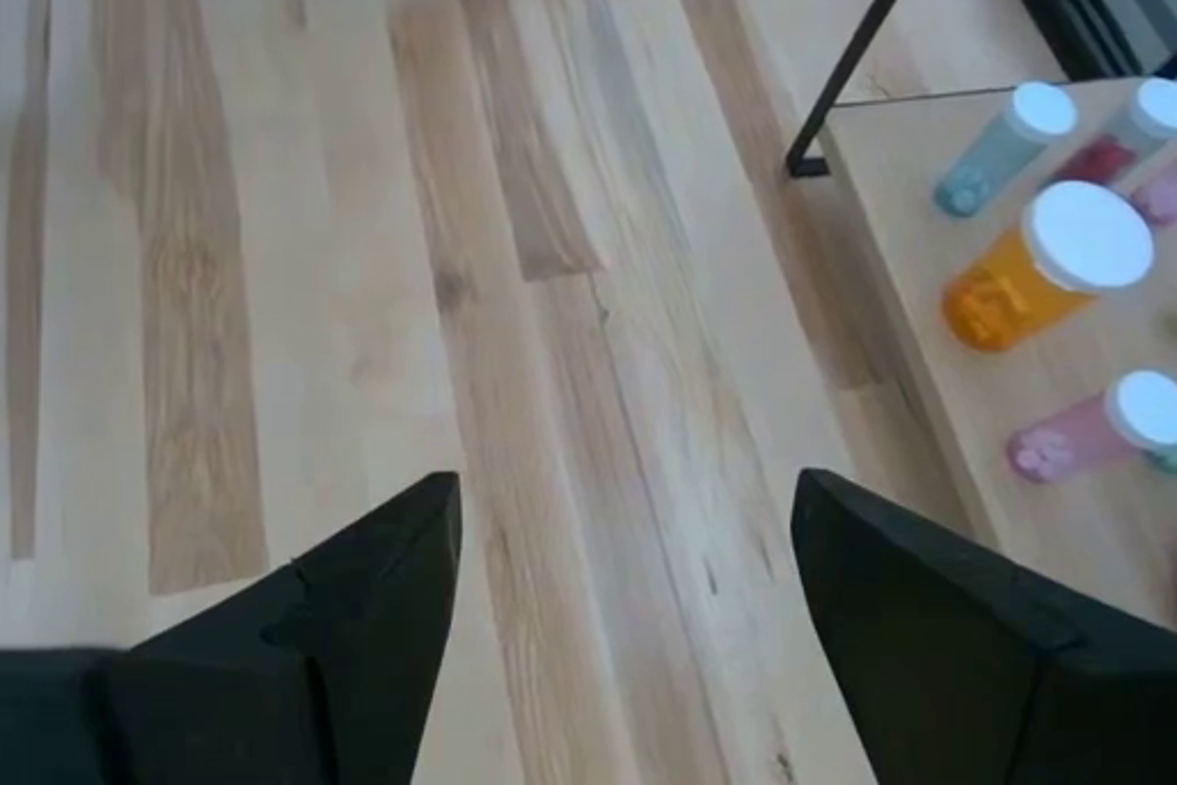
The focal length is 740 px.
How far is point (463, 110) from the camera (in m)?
0.404
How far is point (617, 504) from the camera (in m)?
0.328
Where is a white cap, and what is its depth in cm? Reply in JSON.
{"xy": [1088, 234], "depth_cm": 26.7}
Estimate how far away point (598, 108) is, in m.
0.413
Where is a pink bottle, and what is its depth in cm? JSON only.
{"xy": [1134, 419], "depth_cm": 24.5}
